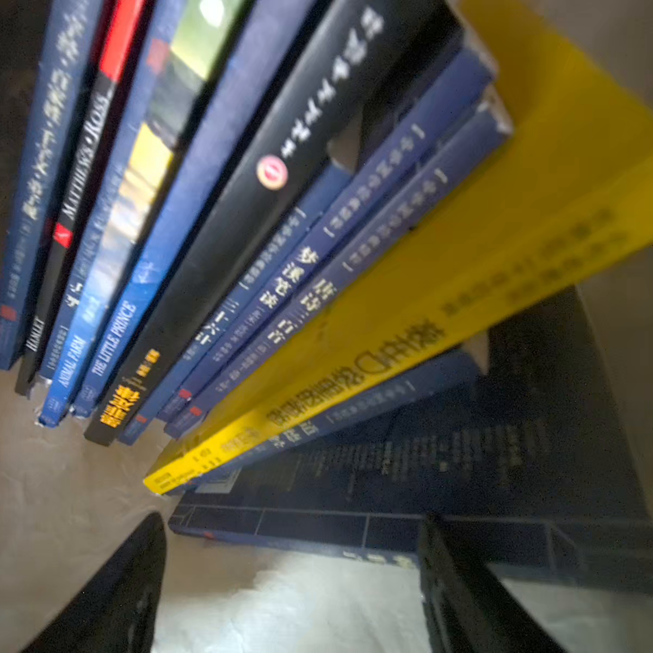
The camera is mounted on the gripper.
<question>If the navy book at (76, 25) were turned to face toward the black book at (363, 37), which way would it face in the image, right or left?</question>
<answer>right</answer>
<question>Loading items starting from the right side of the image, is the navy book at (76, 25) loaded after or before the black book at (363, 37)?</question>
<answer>after</answer>
